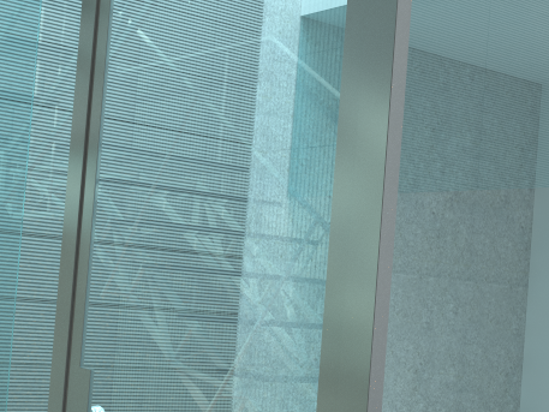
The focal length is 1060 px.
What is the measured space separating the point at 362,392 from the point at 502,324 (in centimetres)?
632

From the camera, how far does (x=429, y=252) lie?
23.3ft

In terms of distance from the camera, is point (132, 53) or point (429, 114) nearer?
point (132, 53)

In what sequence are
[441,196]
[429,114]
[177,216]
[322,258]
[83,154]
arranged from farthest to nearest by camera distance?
[441,196] → [429,114] → [83,154] → [177,216] → [322,258]

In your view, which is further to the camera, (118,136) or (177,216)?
(118,136)

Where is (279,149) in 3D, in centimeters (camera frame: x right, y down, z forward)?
(1, -9, 164)

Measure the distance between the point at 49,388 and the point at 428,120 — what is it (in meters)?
3.78

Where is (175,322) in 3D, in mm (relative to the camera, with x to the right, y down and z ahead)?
(-167, 198, 1796)

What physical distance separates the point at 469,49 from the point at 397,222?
1.73 metres

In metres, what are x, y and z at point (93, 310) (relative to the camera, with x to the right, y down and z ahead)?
(-0.35, 0.20, 2.00)

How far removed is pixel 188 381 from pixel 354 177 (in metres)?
0.48

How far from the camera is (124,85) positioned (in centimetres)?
201

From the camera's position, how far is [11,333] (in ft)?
7.40

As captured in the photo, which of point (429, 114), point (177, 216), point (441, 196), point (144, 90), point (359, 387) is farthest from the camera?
point (441, 196)

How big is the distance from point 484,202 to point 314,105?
6024 mm

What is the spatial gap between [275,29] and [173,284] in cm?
46

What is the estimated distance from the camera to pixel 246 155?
67.1 inches

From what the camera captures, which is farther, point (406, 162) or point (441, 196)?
point (441, 196)

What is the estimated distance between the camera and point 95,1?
6.92 feet

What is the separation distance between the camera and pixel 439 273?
7157 mm

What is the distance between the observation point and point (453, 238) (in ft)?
23.8

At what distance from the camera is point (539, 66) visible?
5099mm

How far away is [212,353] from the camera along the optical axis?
5.62 ft
